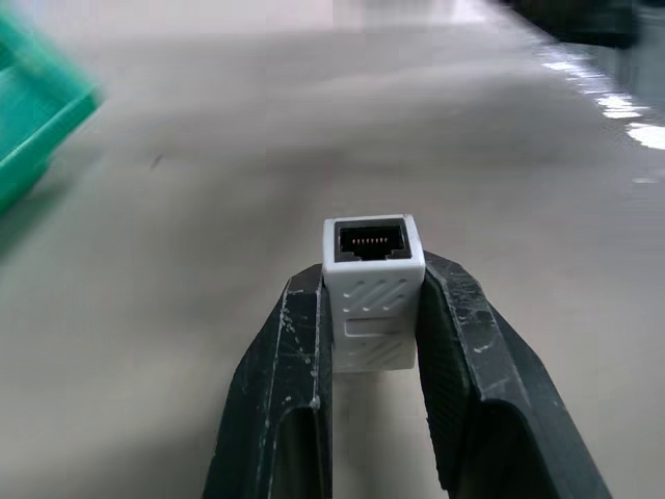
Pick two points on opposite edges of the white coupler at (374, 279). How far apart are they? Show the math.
True size ≈ 3.7 cm
Edge pixels: (371, 217), (380, 370)
Size in pixels = √((380 - 371)² + (370 - 217)²) = 153 px
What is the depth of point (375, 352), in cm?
9.4
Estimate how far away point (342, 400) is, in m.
0.09
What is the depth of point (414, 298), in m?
0.09
